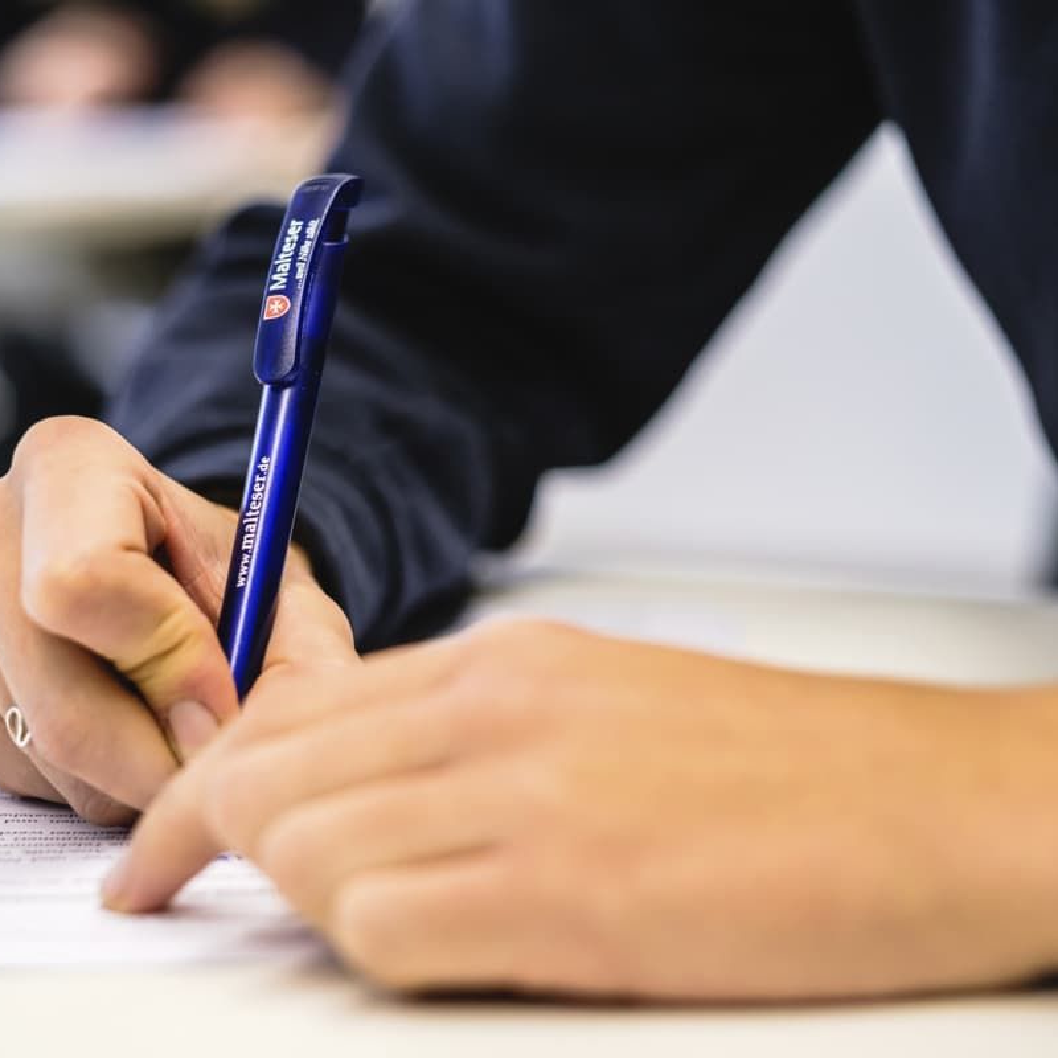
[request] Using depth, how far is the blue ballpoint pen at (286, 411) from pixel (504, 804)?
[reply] 12.1 centimetres.
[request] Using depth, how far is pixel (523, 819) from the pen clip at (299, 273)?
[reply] 13.2 centimetres.
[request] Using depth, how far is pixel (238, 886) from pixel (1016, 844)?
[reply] 13.7 centimetres.
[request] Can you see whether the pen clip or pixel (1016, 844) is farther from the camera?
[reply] The pen clip.
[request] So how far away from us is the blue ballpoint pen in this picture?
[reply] 48.8 centimetres.
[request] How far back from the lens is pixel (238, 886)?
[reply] 43.8 centimetres.
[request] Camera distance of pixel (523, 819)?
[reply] 39.6 centimetres.
